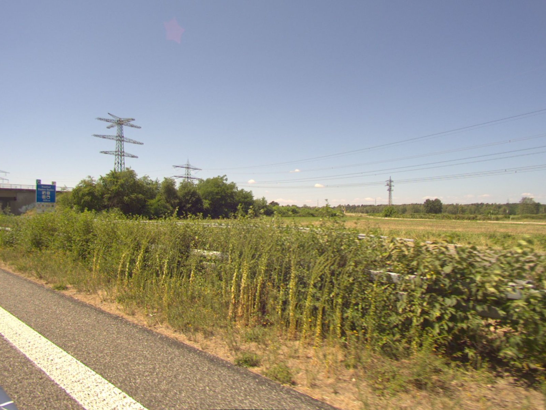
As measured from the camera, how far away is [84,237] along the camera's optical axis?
26.2 feet

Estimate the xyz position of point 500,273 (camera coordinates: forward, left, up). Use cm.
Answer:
(318, -201, -59)

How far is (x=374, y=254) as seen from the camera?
3610 millimetres

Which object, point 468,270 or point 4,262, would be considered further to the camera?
point 4,262

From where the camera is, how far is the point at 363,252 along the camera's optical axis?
12.9 ft

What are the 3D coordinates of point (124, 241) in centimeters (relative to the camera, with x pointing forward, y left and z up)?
(706, 318, -76)

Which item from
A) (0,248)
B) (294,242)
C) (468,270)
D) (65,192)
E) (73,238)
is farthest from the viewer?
(65,192)

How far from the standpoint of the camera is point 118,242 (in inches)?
281

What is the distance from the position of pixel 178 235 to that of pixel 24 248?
763 cm

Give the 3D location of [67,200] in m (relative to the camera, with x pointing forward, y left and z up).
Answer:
(74.01, 46.65, 1.11)

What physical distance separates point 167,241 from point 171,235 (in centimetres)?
64

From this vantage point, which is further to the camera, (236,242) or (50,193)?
(50,193)

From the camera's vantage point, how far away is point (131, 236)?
264 inches

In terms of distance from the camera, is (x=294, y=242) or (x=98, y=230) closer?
(x=294, y=242)

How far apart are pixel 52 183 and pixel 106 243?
7380 cm

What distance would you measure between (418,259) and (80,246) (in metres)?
7.48

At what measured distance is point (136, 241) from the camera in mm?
6784

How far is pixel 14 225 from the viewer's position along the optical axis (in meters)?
11.4

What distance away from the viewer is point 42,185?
218 ft

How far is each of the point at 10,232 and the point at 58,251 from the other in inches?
179

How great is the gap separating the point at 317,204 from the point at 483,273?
1990mm

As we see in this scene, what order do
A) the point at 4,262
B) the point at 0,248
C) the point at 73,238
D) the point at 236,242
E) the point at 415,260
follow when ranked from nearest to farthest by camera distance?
the point at 415,260 < the point at 236,242 < the point at 73,238 < the point at 4,262 < the point at 0,248

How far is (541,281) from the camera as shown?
291 cm
